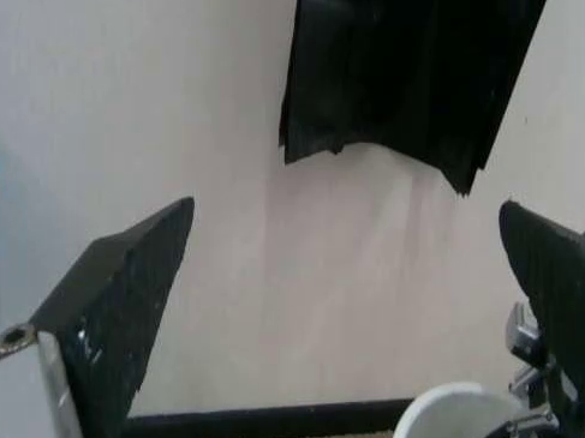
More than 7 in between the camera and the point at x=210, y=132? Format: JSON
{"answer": true}

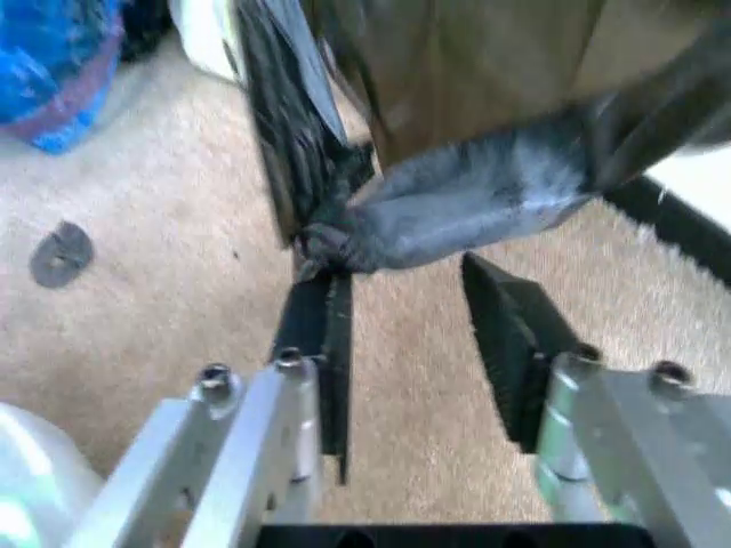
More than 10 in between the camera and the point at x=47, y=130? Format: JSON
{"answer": true}

